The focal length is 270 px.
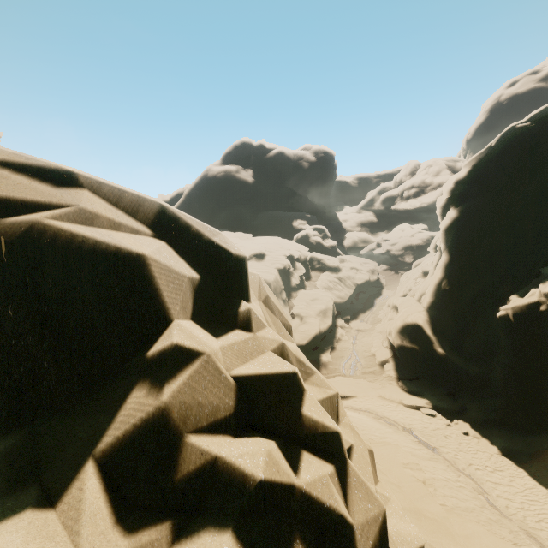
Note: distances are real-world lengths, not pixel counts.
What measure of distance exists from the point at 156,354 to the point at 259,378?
0.82m

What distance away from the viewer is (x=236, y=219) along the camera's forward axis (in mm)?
63625

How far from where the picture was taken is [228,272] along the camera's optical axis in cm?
282

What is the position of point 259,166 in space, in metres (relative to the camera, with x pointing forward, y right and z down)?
(76.81, -4.20, -30.12)

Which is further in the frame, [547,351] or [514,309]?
[514,309]

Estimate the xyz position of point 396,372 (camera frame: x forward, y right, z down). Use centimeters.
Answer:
(2512, 1127, 899)

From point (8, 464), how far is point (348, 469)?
2164 mm

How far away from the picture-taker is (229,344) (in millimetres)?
2254

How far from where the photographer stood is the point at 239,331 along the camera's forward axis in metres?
2.49

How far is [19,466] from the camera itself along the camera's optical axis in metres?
1.31

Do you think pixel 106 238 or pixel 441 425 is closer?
pixel 106 238

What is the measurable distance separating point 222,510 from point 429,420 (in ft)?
73.1

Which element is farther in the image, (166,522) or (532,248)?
(532,248)

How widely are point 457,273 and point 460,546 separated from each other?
18405 millimetres

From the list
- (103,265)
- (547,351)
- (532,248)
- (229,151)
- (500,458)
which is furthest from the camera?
(229,151)

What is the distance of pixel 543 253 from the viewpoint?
16938 mm

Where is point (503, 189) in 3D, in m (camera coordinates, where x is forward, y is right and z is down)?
(19.62, 16.47, -6.04)

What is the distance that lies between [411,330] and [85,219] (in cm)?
2699

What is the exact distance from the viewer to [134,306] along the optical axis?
1.90 meters

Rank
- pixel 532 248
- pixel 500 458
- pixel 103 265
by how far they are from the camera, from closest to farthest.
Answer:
pixel 103 265, pixel 500 458, pixel 532 248

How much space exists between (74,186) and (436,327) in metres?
27.3

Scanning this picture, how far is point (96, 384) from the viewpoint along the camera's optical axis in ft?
5.57

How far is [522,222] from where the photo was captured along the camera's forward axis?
1808 centimetres
